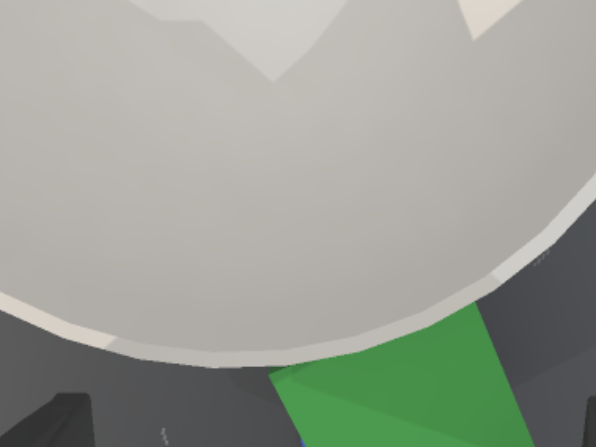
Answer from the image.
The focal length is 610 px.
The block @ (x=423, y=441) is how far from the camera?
122 mm
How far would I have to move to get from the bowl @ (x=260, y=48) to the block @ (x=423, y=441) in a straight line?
91 mm
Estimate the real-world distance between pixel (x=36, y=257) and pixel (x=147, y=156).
33 mm
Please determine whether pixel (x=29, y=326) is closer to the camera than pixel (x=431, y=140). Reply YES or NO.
NO
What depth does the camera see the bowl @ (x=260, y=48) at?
139 mm
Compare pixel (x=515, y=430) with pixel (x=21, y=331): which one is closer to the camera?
Pixel (x=515, y=430)
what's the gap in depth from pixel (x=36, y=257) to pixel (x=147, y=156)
22 mm
